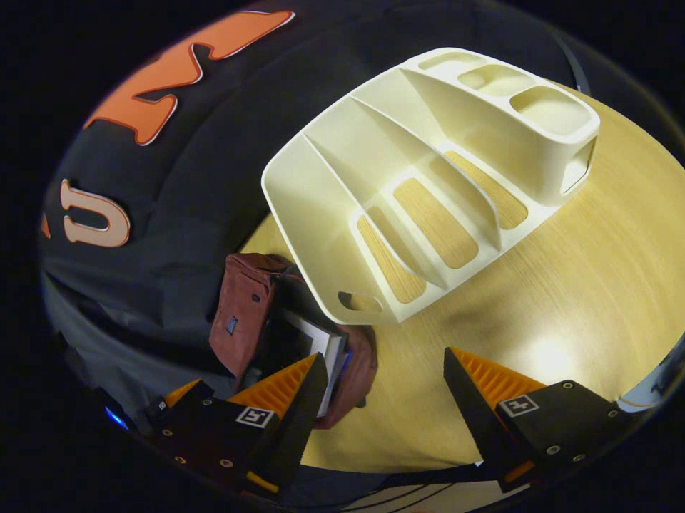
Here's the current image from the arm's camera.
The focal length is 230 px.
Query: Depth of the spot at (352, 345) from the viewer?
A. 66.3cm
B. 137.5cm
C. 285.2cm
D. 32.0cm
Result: D
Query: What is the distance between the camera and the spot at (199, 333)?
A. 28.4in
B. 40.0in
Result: A
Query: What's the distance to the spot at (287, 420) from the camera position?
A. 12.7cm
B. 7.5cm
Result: B
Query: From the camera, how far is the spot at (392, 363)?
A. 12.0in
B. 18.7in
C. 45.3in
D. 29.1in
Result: A
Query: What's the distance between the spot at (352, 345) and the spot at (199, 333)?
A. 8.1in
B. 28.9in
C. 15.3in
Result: B
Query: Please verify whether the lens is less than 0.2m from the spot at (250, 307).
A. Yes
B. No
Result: B
